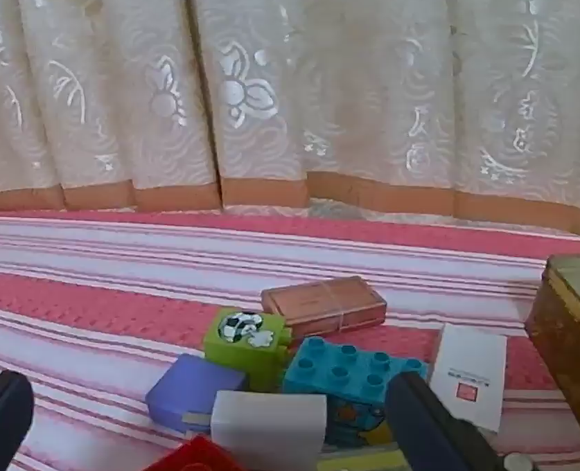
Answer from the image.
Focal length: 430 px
Input: Pixel 206,234 — depth? Answer in millimetres.
Output: 396 mm.
Input: Quick check: how far is the green block near 246,339 from the white card box near 470,385? Answer in millimetres.
Output: 119 mm.
Input: Determine whether pixel 317,388 or the pink case near 322,305 is closer to the camera.
Output: Pixel 317,388.
Input: what depth is the green block near 246,339 at
Answer in millimetres.
Output: 213 mm.
Input: Depth to the blue studded brick near 348,373, please. Answer in millimetres.
Output: 179 mm.
Input: quick q: the purple case near 189,394 under 400 mm from the cam? (yes/no)
Output: Yes.
Input: What distance separates pixel 180,320 from the camera? Answer in millimetres.
Output: 274 mm.
